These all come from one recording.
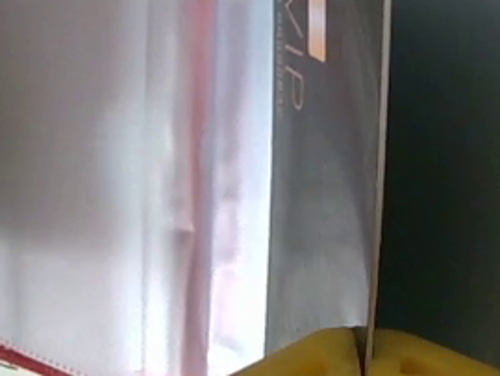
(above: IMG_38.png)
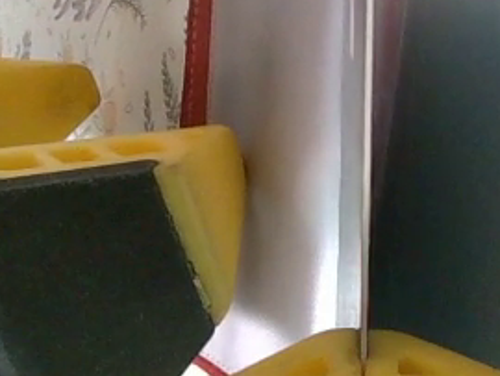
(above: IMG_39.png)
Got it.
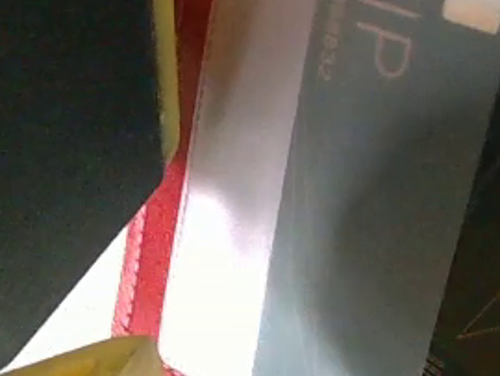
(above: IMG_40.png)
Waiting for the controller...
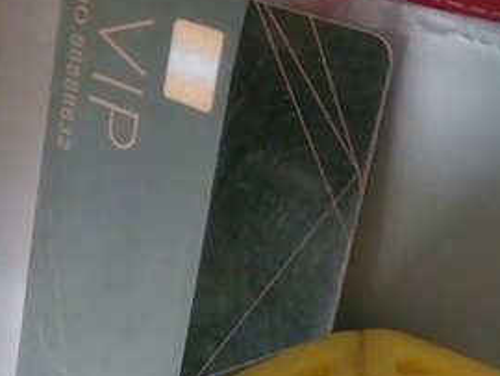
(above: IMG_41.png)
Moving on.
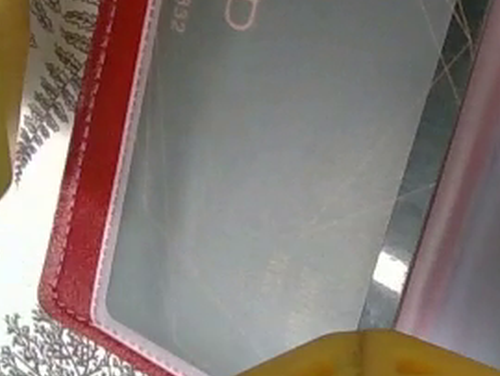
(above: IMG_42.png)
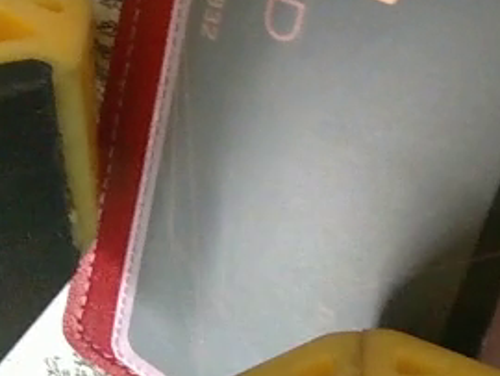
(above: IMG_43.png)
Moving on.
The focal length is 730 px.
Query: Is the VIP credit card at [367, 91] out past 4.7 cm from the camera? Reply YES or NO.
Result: YES
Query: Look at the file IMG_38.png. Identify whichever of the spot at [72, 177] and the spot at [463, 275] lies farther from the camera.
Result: The spot at [72, 177]
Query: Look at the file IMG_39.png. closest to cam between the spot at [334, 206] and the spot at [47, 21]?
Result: The spot at [334, 206]
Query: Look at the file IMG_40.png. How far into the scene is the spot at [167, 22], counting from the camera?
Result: 9.9 cm
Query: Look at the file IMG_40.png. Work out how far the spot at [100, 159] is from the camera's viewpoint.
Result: 10.1 cm
